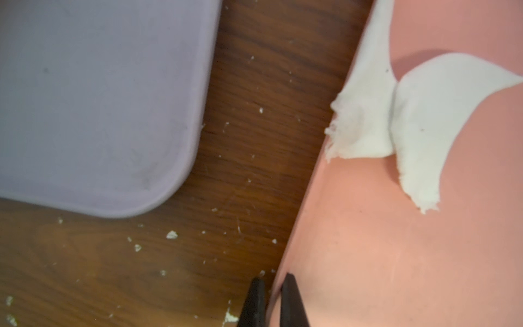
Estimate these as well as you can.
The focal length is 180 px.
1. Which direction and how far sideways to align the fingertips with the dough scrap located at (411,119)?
6.7 centimeters right.
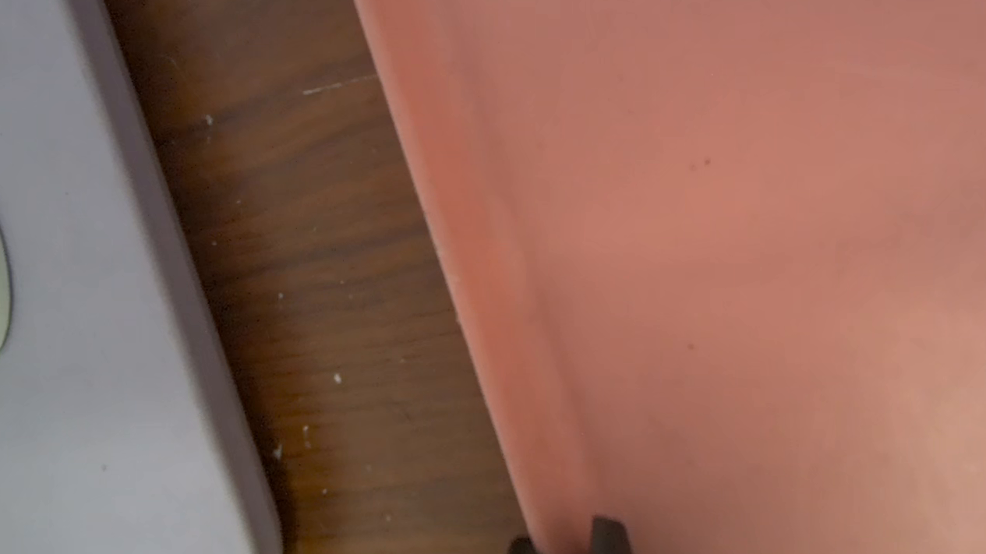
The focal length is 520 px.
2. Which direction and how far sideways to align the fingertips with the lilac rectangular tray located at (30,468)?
16.0 centimeters left.
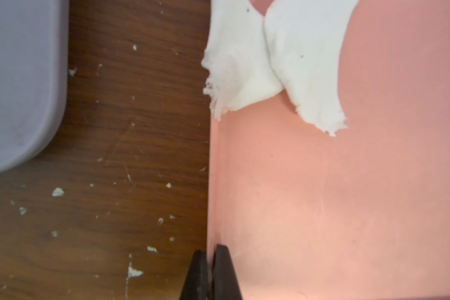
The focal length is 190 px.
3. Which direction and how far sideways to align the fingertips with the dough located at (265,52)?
3.0 centimeters right.
